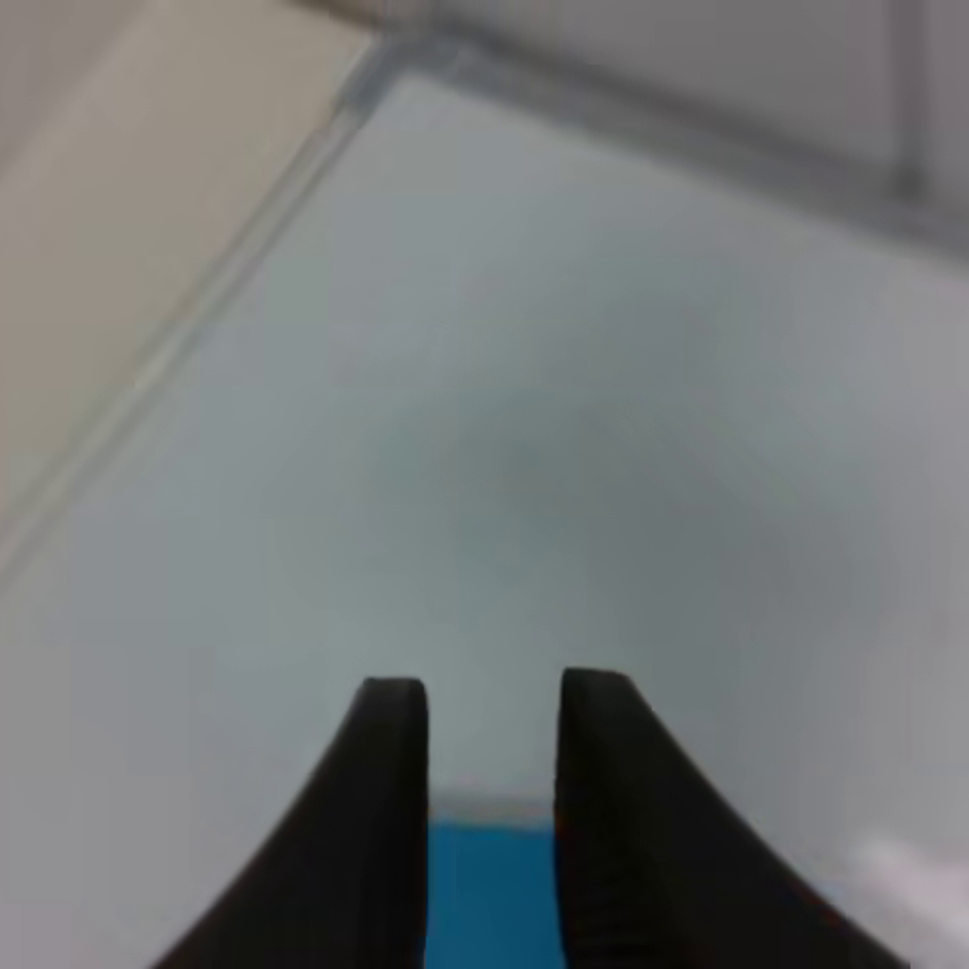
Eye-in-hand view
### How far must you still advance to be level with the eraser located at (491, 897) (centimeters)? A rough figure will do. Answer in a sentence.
Counting only the direction the gripper points, the eraser located at (491, 897) is ahead of the jaw tips by 20cm.

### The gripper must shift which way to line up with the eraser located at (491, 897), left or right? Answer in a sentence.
To bring the tool in line with the eraser located at (491, 897), nudge it right.

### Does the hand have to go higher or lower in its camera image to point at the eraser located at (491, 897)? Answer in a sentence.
Seen from the hand camera, aiming at the eraser located at (491, 897) calls for a shift down.

